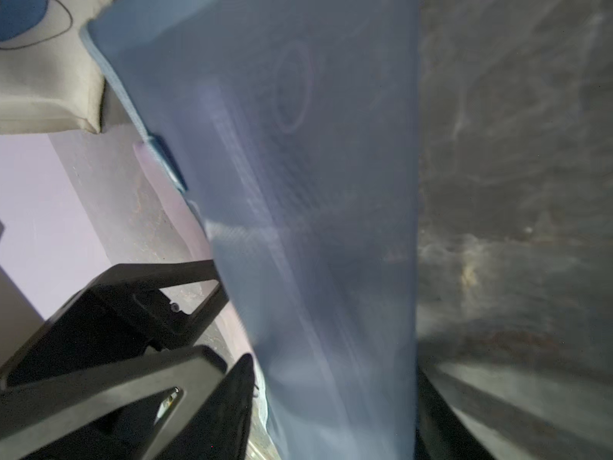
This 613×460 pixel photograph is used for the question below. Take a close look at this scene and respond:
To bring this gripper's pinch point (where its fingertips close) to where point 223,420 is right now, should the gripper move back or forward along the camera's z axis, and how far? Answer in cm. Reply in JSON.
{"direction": "back", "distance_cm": 2.0}

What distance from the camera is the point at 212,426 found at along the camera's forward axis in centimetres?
7.0

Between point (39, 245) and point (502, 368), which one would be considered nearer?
point (502, 368)

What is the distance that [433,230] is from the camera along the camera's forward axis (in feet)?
0.213

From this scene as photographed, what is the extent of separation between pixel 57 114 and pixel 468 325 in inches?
12.44

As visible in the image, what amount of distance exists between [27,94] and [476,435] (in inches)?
12.30

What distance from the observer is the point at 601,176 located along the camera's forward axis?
4.1 cm

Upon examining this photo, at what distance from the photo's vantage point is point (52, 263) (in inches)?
24.20

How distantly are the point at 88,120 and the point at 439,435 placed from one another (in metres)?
0.326

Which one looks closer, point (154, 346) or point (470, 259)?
point (470, 259)

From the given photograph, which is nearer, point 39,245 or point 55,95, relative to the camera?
point 55,95

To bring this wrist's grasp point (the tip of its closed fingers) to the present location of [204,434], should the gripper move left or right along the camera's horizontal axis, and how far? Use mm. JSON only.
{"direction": "left", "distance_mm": 32}

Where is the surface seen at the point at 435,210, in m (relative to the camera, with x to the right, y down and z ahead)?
(0.032, -0.005, 0.063)

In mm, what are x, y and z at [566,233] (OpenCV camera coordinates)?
(50, 1, 47)

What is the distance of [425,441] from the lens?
2.89 inches

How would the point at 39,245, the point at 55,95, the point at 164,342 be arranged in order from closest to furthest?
the point at 164,342 < the point at 55,95 < the point at 39,245

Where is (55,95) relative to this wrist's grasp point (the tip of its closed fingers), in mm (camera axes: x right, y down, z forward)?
(-195, -143, 108)

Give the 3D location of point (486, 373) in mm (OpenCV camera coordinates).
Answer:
(50, 37, 70)

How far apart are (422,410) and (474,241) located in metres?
0.051

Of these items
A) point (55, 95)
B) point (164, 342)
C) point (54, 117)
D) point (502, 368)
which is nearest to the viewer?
point (502, 368)

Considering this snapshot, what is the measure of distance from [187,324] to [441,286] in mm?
130

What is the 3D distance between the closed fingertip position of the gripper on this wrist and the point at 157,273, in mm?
105

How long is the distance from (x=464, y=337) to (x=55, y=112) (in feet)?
1.033

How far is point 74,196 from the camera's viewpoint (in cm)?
60.5

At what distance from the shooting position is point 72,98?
0.216 m

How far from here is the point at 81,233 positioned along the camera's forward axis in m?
0.629

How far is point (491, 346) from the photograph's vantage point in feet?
0.217
